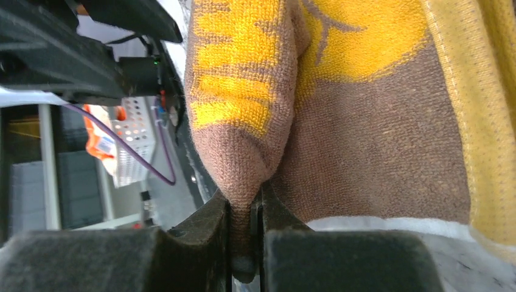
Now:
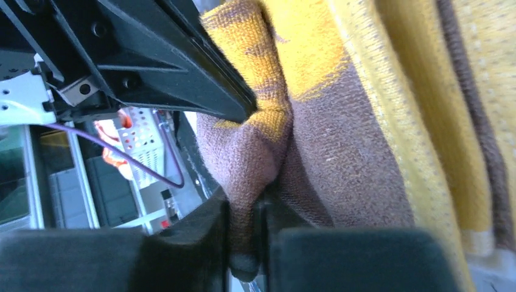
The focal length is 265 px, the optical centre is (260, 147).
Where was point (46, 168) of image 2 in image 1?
[9, 158]
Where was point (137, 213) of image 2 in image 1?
[102, 216]
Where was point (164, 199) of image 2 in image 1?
[142, 200]
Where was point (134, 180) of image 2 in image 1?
[114, 177]
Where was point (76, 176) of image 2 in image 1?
[43, 170]
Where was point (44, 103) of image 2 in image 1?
hidden
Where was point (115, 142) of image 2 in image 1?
[105, 133]
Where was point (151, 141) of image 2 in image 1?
[144, 137]
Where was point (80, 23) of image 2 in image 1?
out of view
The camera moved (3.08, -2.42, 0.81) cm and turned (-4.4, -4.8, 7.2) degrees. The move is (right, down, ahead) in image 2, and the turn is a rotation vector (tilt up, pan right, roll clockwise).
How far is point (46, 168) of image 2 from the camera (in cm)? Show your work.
In image 1: (9, 158)
Lens distortion: small
With the camera's turn undone = (9, 158) rotated by (4.4, 4.8, -7.2) degrees = (51, 165)
Shift in x = 51 - 46 = 5 px, too small to triangulate
Depth: about 207.7 cm
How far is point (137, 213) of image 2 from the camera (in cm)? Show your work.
In image 1: (102, 216)
Lens distortion: small
With the camera's turn undone = (102, 216) rotated by (4.4, 4.8, -7.2) degrees = (141, 209)
Shift in x = 141 - 137 = 4 px, too small to triangulate
Depth: about 196.2 cm
